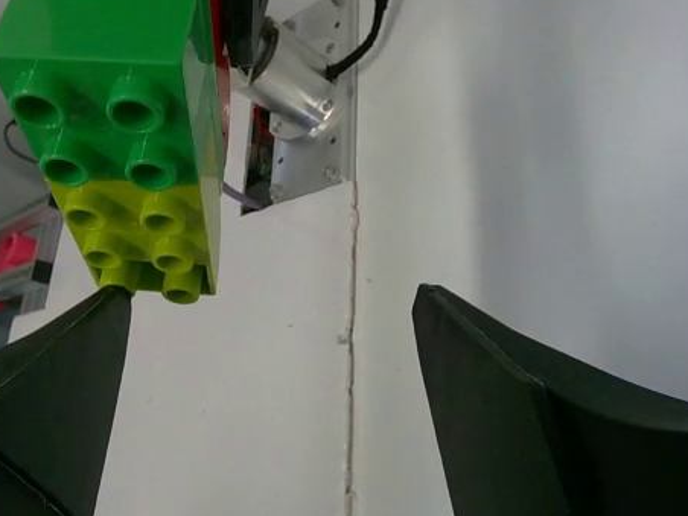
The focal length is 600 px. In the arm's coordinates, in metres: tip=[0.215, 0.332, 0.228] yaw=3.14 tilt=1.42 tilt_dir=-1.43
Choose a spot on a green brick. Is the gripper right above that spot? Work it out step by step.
Green brick: pixel (105, 38)
Where the gripper would land: (270, 299)
Offset right in the picture ≈ 0.030 m (measured in the arm's xy plane; from this camera angle, the point appears left of the landing spot)
Offset up in the picture ≈ 0.016 m
Picture right, in the arm's axes = (cos(yaw), sin(yaw)) = (cos(3.14), sin(3.14)) = (-1.000, 0.002)
Picture up, in the arm's axes = (-sin(yaw), cos(yaw)) = (-0.002, -1.000)
Move = offset right * picture right + offset up * picture up = 0.030 * (-1.000, 0.002) + 0.016 * (-0.002, -1.000) = (-0.030, -0.016) m
Goal = tip + move = (0.215, 0.332) + (-0.030, -0.016) = (0.185, 0.316) m
Distance to move = sqrt((-0.030)^2 + (-0.016)^2) = 0.034 m
Lined up (within 0.02 m)? 0.034 >= 0.02, so no
